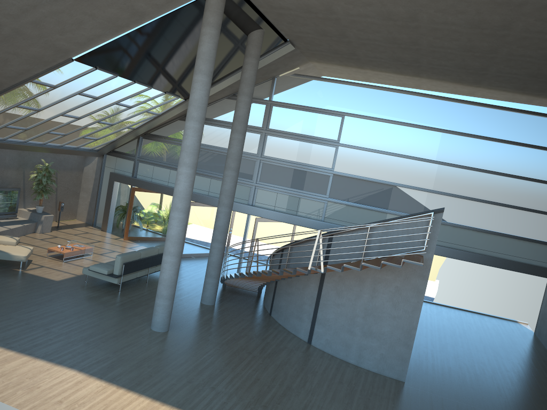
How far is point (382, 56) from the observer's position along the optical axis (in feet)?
41.0

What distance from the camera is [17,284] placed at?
1094 centimetres

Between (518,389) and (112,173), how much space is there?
14636 mm

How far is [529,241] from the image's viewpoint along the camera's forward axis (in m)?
14.2

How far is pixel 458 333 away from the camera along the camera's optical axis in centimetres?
1366

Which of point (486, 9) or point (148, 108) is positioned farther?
point (148, 108)

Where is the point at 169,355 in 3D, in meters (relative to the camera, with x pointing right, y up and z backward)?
(-1.95, -2.81, -8.83)

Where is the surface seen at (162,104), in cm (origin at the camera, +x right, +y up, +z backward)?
(-343, 311, -1464)

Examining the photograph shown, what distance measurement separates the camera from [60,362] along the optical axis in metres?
7.86

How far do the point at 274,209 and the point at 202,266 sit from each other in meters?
3.06

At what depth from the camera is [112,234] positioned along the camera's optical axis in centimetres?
1792

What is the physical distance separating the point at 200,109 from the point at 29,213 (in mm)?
9878

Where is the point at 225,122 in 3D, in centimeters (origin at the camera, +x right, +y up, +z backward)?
(-162, 279, -1602)

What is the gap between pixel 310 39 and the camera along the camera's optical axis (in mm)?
12171

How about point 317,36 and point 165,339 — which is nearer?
point 165,339

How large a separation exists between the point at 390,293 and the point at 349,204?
5594 millimetres

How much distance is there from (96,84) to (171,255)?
16.7ft

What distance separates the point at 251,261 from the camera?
10517 millimetres

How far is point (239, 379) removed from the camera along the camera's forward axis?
842cm

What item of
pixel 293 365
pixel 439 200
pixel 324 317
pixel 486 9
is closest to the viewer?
pixel 486 9

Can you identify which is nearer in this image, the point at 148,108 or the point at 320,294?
the point at 320,294

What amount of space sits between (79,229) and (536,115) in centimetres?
1579

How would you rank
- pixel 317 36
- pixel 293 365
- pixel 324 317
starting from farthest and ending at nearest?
1. pixel 317 36
2. pixel 324 317
3. pixel 293 365
